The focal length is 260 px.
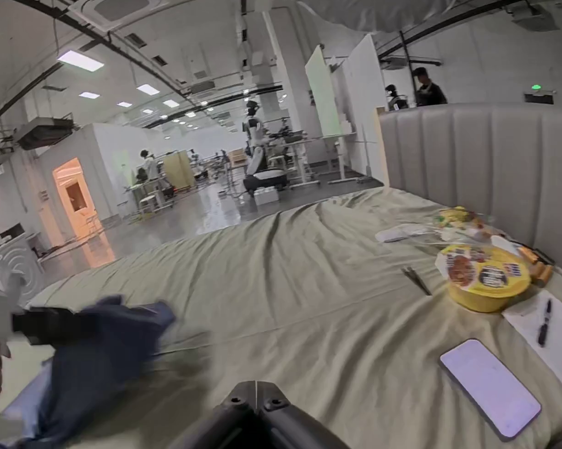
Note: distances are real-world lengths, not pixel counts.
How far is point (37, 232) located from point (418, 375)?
855.0 cm

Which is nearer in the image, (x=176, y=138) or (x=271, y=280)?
(x=271, y=280)

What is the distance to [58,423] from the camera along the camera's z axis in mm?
207

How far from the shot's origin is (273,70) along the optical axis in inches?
268.84

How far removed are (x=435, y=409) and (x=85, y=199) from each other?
8286 millimetres

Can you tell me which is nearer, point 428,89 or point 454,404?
point 454,404

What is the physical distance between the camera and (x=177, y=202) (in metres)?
6.23

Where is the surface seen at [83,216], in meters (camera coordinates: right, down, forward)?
(-5.605, -0.476, 6.059)

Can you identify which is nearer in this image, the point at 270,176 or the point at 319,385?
the point at 319,385

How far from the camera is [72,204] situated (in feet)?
19.68

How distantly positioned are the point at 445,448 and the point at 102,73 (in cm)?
866.2

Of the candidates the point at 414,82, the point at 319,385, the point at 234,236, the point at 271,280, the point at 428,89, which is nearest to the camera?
the point at 319,385

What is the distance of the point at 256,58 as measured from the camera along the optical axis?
6429 mm

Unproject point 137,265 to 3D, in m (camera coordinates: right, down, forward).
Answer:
(-0.579, 0.148, 0.934)

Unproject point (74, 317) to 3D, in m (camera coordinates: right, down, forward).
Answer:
(-0.274, 0.113, 0.255)

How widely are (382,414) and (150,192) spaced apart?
6.75 meters

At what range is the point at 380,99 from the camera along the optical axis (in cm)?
251.3

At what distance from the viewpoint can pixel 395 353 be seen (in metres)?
0.33

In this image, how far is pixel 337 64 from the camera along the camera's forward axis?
3550 millimetres

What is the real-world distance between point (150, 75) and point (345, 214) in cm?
776.9

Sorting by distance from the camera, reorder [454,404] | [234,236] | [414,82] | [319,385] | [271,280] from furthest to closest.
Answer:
[414,82]
[234,236]
[271,280]
[319,385]
[454,404]

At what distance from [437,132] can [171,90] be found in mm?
7972

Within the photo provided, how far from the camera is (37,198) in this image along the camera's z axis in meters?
5.19
